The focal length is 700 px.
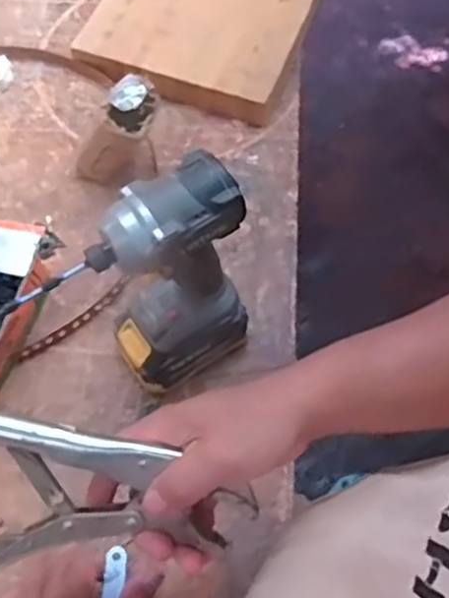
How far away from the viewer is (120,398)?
0.679 meters

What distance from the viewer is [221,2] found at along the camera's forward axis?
34.35 inches

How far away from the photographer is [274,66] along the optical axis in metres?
0.817

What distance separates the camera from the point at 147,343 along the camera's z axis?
24.91 inches

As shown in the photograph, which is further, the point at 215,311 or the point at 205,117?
the point at 205,117

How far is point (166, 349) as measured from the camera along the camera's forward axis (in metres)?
0.622

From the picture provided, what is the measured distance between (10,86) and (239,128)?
0.292 m

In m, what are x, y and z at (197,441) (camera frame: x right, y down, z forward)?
(-0.016, 0.081, 0.412)

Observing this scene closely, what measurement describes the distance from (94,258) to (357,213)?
1.379m

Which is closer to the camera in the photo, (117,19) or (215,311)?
(215,311)

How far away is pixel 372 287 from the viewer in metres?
1.729

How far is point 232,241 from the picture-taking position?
0.761m

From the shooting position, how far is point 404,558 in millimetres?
297

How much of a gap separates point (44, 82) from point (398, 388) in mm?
639

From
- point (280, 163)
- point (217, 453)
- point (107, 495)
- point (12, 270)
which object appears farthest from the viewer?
point (280, 163)

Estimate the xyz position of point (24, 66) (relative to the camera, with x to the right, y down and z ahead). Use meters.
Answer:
(-0.253, -0.296, 0.865)

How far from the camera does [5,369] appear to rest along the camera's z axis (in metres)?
0.672

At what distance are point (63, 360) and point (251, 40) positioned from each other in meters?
0.448

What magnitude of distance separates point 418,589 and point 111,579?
13.05 inches

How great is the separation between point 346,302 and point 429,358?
4.232 feet

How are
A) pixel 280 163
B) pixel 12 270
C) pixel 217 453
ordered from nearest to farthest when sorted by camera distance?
pixel 217 453
pixel 12 270
pixel 280 163

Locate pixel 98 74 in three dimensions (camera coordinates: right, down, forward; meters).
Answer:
(-0.155, -0.280, 0.848)

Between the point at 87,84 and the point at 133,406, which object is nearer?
the point at 133,406
